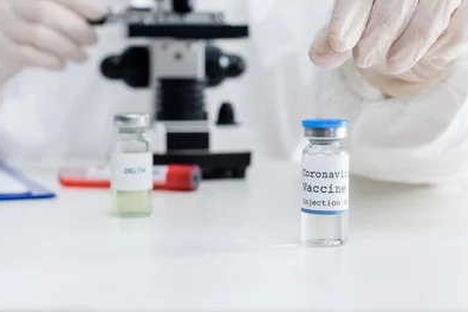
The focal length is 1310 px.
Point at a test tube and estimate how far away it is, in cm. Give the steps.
Location: (158, 176)
Edge pixels: (58, 176), (200, 177)
Apparent size = sqrt((200 - 58)^2 + (177 - 176)^2) = 142 px
True size: about 9.9 cm
Distance = focal length * true size / apparent size = 1310 * 9.9 / 142 = 91.3 cm
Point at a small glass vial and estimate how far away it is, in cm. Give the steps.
Location: (325, 183)
Edge pixels: (324, 246), (325, 119)
Apparent size = sqrt((325 - 324)^2 + (246 - 119)^2) = 127 px
True size: about 7.0 cm
Distance = focal length * true size / apparent size = 1310 * 7.0 / 127 = 72.2 cm
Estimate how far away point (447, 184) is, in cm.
93.7
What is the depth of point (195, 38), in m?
0.942
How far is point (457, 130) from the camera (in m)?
0.886
